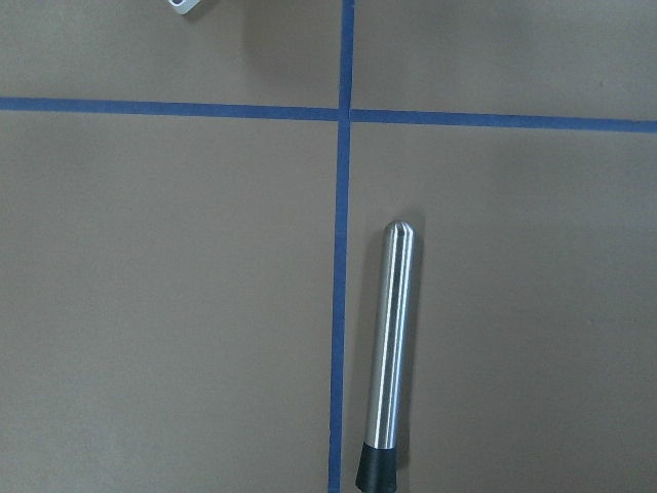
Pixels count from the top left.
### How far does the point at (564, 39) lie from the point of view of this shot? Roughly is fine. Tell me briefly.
About 38 centimeters.

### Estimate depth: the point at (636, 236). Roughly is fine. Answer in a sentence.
I'd estimate 39 centimeters.

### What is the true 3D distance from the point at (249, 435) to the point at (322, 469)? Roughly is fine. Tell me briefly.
Around 7 centimeters, point to point.

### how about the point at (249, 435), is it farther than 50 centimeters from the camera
No.

